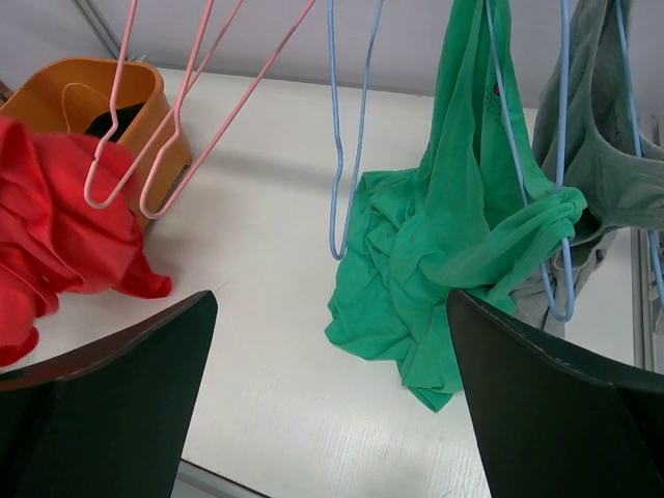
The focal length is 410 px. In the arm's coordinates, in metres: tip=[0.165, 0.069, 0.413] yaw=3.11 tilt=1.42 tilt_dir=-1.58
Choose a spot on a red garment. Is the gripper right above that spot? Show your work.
Red garment: pixel (63, 244)
Going straight down, the gripper lands at: (379, 434)
Offset right in the image ≈ -0.291 m
Offset up in the image ≈ 0.147 m
Image right, in the arm's axes = (cos(yaw), sin(yaw)) = (cos(3.11), sin(3.11)) = (-1.000, 0.032)
Image up, in the arm's axes = (-sin(yaw), cos(yaw)) = (-0.032, -1.000)
Move = offset right × image right + offset up × image up = -0.291 × (-1.000, 0.032) + 0.147 × (-0.032, -1.000) = (0.286, -0.156) m
New position = tip + move = (0.165, 0.069) + (0.286, -0.156) = (0.451, -0.087) m
Length of the move = √(0.286² + (-0.156)²) = 0.326 m
Lined up (within 0.02 m)? 0.326 ≥ 0.02, so no
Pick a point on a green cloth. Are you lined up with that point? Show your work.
Green cloth: pixel (441, 225)
Going straight down, the gripper lands at: (379, 434)
Offset right in the image ≈ 0.097 m
Offset up in the image ≈ 0.241 m
Image right, in the arm's axes = (cos(yaw), sin(yaw)) = (cos(3.11), sin(3.11)) = (-1.000, 0.032)
Image up, in the arm's axes = (-sin(yaw), cos(yaw)) = (-0.032, -1.000)
Move = offset right × image right + offset up × image up = 0.097 × (-1.000, 0.032) + 0.241 × (-0.032, -1.000) = (-0.105, -0.238) m
New position = tip + move = (0.165, 0.069) + (-0.105, -0.238) = (0.060, -0.169) m
Length of the move = √((-0.105)² + (-0.238)²) = 0.260 m
Lined up (within 0.02 m)? 0.260 ≥ 0.02, so no
